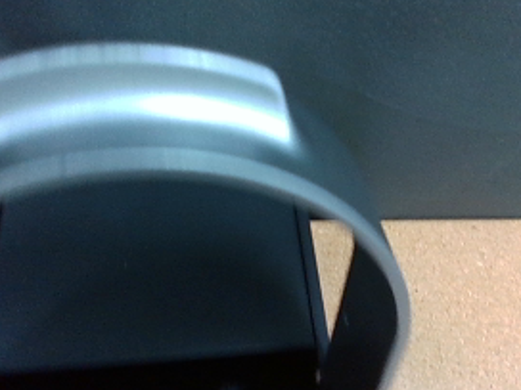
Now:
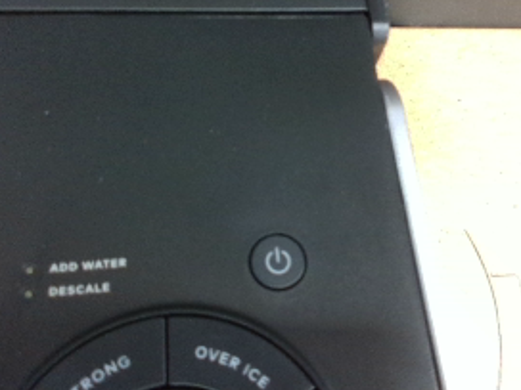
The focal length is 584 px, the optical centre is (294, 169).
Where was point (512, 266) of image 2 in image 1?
out of view
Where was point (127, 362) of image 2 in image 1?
out of view
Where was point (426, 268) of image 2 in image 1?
out of view
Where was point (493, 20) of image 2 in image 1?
[442, 213]
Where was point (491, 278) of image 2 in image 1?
out of view
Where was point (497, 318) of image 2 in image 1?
out of view
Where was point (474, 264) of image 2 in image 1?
out of view
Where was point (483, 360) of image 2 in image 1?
out of view
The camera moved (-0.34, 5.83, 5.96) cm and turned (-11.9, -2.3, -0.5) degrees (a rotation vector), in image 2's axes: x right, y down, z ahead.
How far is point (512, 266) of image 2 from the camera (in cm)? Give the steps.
Match in image 1: out of view, so can't triangulate
Depth by eye ~ 46.0 cm
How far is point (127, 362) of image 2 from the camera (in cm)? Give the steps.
Match in image 1: out of view, so can't triangulate
Depth by eye ~ 11.3 cm
